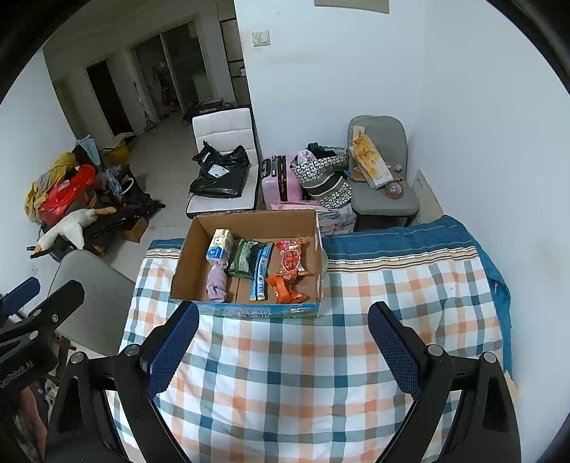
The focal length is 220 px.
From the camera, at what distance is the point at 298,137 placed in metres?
1.288

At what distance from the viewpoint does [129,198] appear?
5.562 feet

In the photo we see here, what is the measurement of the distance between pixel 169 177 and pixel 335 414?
2.598m

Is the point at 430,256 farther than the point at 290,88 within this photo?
No

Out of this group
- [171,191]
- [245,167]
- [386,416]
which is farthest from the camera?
[171,191]

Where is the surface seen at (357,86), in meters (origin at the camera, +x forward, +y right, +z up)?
(0.992, 0.400, 0.806)

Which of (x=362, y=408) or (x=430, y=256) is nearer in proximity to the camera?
(x=362, y=408)

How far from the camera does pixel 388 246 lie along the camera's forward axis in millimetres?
584

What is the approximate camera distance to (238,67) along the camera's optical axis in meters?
2.878

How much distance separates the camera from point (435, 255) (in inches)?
20.74

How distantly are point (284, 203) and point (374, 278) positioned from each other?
83.1 cm

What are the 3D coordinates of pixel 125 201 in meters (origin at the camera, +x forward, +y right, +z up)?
(1.663, -1.475, 0.297)

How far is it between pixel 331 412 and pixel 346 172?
122.4 centimetres

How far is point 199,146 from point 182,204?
0.800 metres

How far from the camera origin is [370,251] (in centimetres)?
58.5

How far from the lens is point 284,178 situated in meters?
1.216

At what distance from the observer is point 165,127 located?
3.365 meters

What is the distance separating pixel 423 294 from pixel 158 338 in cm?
57.8

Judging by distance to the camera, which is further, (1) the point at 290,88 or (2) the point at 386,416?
(1) the point at 290,88

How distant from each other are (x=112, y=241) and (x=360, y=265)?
224.4 centimetres

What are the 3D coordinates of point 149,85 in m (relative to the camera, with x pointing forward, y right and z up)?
(3.191, -2.772, 3.062)

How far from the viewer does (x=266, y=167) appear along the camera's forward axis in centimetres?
129.3

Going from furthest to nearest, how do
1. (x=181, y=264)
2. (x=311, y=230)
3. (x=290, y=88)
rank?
1. (x=290, y=88)
2. (x=311, y=230)
3. (x=181, y=264)
